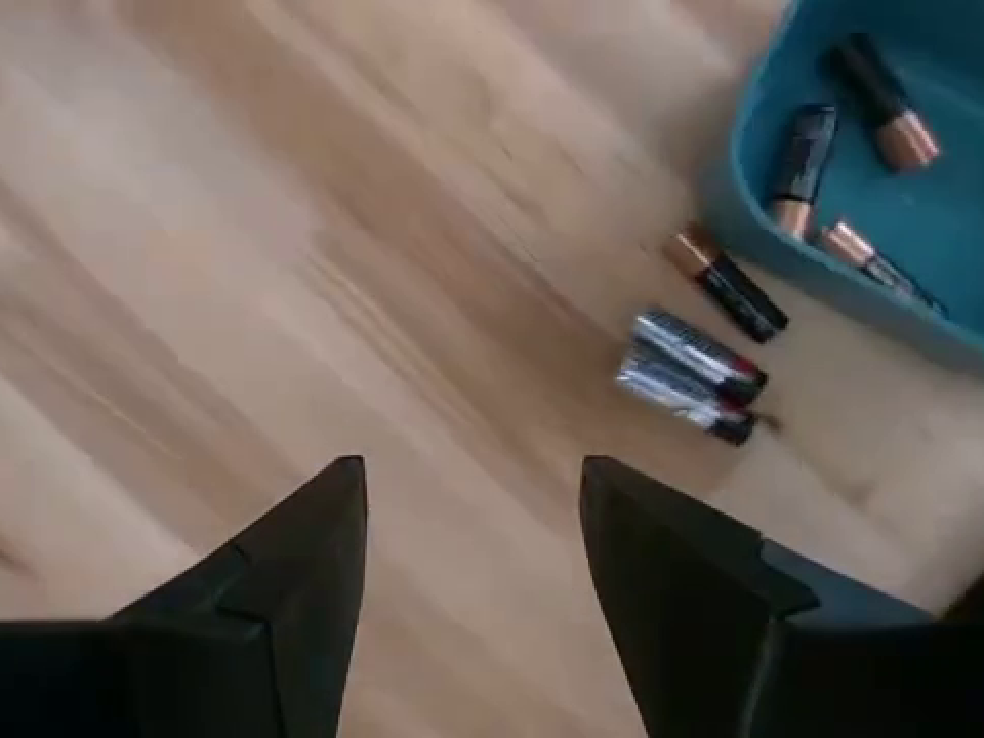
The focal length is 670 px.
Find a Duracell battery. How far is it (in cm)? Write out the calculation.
Pixel: (691, 253)
Endpoints: (677, 235), (776, 334)
Size in pixels = √((776 − 677)² + (334 − 235)²) = 140 px
True size ≈ 4.7 cm
Depth = focal length × true size / size in pixels = 670 × 4.7 / 140 = 22.5 cm
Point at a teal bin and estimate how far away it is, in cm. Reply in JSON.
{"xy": [962, 218], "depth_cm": 22.4}
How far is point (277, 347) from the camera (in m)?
0.244
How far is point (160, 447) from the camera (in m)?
0.248
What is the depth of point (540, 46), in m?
0.237
